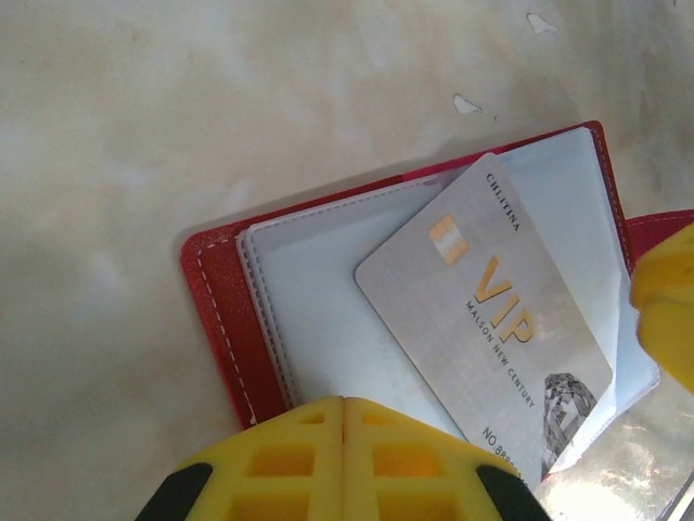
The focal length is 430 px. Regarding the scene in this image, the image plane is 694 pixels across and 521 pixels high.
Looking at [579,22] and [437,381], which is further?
[579,22]

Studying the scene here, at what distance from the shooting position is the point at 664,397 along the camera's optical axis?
190 millimetres

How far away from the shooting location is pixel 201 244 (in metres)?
0.09

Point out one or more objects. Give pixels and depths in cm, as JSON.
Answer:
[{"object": "silver VIP credit card", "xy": [487, 325], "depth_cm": 11.5}]

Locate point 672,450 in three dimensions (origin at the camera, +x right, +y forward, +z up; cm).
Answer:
(15.3, 19.4, -8.6)

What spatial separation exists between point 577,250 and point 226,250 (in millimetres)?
113

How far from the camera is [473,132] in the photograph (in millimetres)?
129

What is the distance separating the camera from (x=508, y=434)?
0.12m

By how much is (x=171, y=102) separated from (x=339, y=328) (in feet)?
0.19

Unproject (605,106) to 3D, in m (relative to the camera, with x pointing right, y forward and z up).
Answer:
(0.107, 0.169, 0.063)

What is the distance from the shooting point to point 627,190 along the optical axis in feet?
0.58

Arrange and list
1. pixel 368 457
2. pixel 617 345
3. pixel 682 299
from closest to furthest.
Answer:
pixel 368 457 → pixel 682 299 → pixel 617 345

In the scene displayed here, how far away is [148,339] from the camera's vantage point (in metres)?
0.08

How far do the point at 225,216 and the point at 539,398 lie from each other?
0.10 metres

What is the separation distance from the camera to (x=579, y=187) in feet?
0.47

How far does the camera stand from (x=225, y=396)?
0.293ft

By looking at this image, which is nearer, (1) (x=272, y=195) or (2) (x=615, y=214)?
(1) (x=272, y=195)

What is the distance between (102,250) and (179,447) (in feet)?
0.14
